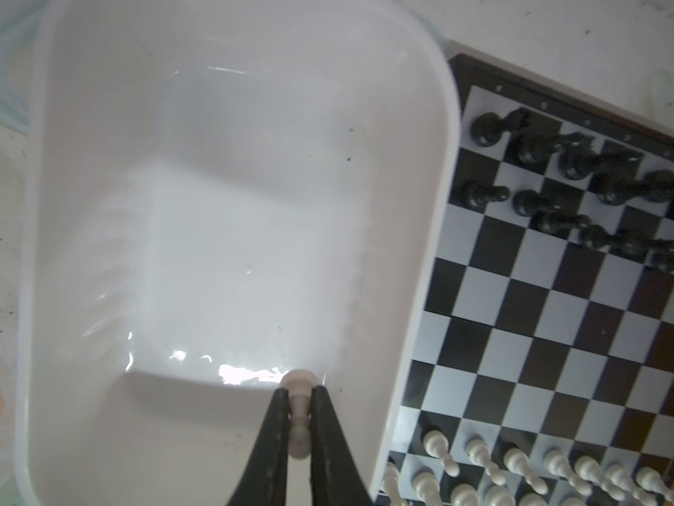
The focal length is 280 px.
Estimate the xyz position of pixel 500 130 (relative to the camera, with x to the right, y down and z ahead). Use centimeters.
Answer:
(9.1, -6.5, 17.3)

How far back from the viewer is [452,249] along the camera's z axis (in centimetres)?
19.1

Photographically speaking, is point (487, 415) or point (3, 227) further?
point (487, 415)

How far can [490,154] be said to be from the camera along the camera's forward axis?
18.6 centimetres

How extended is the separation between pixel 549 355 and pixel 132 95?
0.303 metres

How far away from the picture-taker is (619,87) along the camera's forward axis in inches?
8.57

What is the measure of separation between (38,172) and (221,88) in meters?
0.097

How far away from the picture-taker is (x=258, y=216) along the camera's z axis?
172 millimetres

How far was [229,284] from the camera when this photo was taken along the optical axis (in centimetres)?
17.5

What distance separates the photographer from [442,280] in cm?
19.4

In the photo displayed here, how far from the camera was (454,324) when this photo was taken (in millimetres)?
201

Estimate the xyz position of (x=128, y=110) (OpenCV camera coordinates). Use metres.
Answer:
(-0.109, -0.069, 0.134)

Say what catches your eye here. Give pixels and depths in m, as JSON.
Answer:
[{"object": "white pawn", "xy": [298, 380], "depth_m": 0.098}]

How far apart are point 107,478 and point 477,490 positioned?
0.800 feet

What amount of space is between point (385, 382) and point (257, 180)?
127mm

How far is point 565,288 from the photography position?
21.5cm

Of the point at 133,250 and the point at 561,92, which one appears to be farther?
the point at 561,92

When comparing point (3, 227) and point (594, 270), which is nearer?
point (3, 227)
